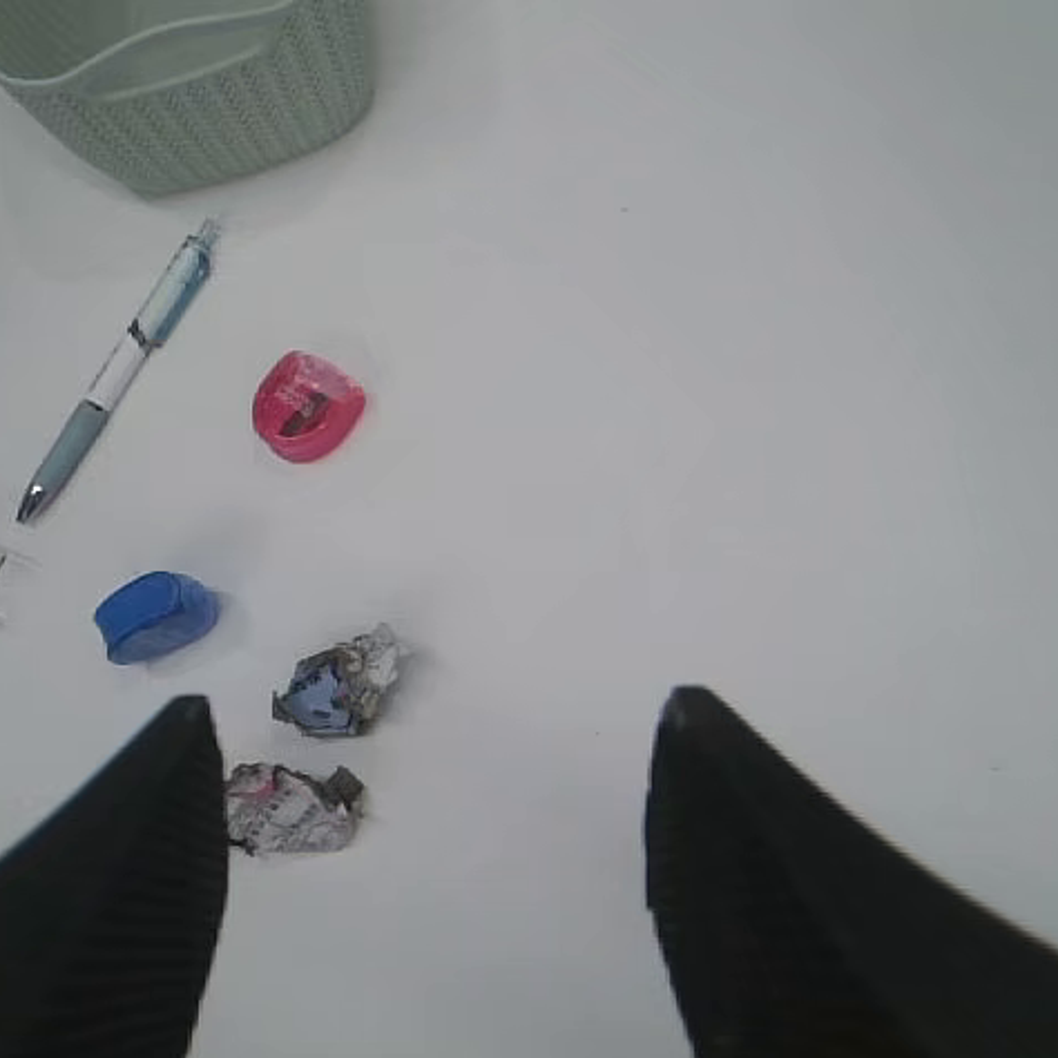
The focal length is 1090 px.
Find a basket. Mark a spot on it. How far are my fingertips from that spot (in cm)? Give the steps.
Where the fingertips would meet: at (428, 723), depth: about 12.1 cm
Basket: at (179, 94), depth: about 41.5 cm
Ahead = object depth - fingertip depth = 41.5 - 12.1 = 29.4 cm
Right of the fingertips: about -9.6 cm
Down from the fingertips: about -17.6 cm
Total distance = sqrt(ahead^2 + right^2 + down^2) = sqrt(29.4^2 + (-9.6)^2 + (-17.6)^2) = 35.6 cm
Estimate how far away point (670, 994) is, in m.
0.347
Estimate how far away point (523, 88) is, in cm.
47.0
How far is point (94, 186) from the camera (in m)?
0.499
